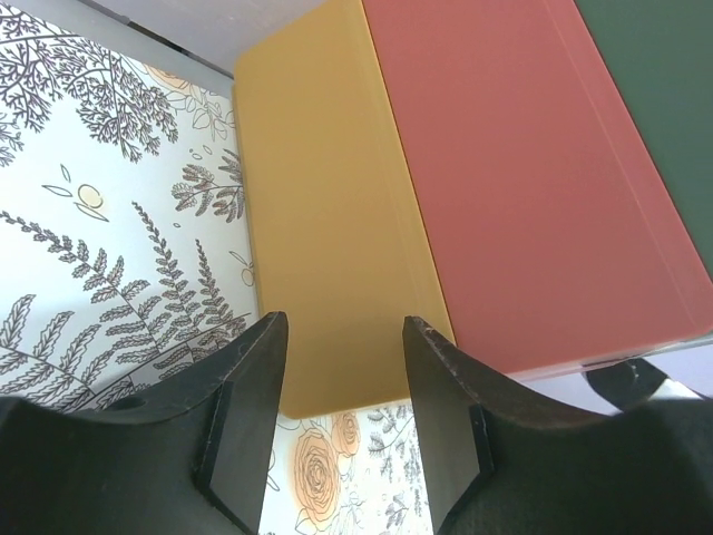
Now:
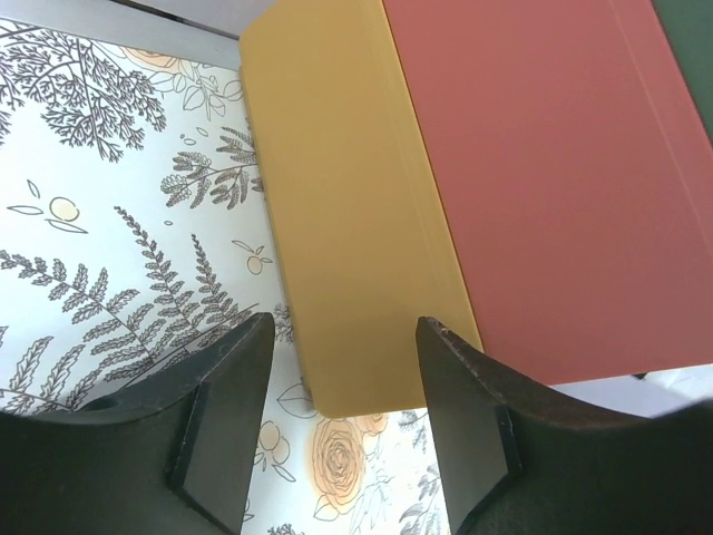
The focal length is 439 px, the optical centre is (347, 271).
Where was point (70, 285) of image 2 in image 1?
[91, 267]
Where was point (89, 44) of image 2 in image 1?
[119, 57]
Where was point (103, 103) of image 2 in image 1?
[127, 109]
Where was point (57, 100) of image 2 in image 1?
[90, 99]
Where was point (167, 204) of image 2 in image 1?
[176, 208]
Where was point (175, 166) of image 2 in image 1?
[184, 176]
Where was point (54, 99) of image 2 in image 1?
[87, 98]
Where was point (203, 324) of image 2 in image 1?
[203, 324]
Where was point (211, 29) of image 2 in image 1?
[212, 65]
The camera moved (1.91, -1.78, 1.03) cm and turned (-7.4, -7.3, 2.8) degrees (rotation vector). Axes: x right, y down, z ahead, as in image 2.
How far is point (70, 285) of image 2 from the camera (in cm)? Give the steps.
Same point in image 1: (91, 267)
Lens distortion: small
Corrected for the turn = (91, 267) rotated by (7.4, 7.3, -2.8) degrees = (158, 222)
Parallax in x = 158 - 70 = 88 px
Pixels from centre = 158 - 347 = -189 px
Depth = (focal length × move right - pixels from centre × move ahead) / parallax = (439 × 1.91 - (-189) × 1.03) / 88 = (838.49 - (-194.67)) / 88 = 1033.16 / 88 = 11.7 cm
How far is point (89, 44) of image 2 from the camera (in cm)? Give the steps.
Same point in image 1: (119, 57)
Lens distortion: small
Corrected for the turn = (119, 57) rotated by (7.4, 7.3, -2.8) degrees = (161, 8)
Parallax in x = 161 - 89 = 72 px
Pixels from centre = 161 - 347 = -186 px
Depth = (focal length × move right - pixels from centre × move ahead) / parallax = (439 × 1.91 - (-186) × 1.03) / 72 = (838.49 - (-191.58)) / 72 = 1030.07 / 72 = 14.3 cm
